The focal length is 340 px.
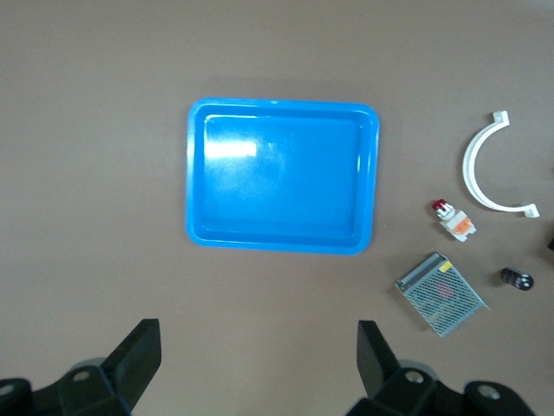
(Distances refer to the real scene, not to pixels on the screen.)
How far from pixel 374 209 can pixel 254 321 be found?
314 mm

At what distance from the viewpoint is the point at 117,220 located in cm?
64.3

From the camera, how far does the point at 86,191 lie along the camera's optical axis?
2.100 ft

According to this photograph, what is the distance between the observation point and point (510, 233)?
2.023ft

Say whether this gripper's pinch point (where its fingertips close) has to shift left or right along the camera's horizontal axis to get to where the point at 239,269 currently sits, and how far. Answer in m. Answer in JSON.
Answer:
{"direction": "left", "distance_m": 0.067}

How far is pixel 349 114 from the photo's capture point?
587 mm

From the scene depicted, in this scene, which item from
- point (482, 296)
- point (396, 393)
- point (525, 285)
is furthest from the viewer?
point (482, 296)

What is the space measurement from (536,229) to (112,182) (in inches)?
31.37

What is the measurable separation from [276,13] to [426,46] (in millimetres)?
272

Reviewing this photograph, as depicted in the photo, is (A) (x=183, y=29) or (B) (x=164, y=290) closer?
(A) (x=183, y=29)

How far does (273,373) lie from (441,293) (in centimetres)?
35.5

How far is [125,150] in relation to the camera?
62.9 cm

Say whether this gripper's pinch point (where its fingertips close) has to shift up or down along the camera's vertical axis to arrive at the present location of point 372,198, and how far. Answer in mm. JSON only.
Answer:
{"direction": "up", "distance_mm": 85}

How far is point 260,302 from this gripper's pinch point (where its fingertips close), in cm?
49.8

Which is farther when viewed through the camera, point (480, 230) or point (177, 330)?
point (177, 330)

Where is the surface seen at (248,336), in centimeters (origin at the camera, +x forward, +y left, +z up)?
(65.7, 6.2, -24.5)

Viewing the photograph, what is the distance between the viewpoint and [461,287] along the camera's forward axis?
0.590 m

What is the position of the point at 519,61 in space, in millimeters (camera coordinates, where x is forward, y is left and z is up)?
(585, -422, 265)

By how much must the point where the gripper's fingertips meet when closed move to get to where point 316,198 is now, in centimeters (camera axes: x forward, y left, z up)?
(45.9, -7.8, 8.6)

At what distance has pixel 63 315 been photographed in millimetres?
668

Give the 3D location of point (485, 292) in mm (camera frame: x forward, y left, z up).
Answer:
(630, -389, -153)

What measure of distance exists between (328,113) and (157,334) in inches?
20.26

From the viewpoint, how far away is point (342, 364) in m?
0.656

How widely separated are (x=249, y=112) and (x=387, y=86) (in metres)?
0.251

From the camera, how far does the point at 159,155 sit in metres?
0.628

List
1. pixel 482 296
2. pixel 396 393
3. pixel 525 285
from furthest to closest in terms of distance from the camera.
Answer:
pixel 482 296 → pixel 525 285 → pixel 396 393
